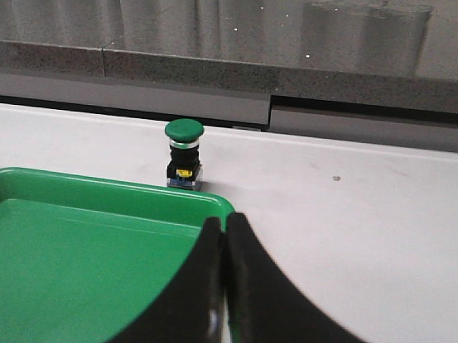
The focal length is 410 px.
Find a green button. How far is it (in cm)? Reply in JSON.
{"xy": [184, 130], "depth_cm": 39.1}
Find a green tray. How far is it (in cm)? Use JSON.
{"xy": [66, 255], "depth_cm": 34.4}
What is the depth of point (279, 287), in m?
0.076
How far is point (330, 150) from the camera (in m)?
0.517
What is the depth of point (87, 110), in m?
0.596
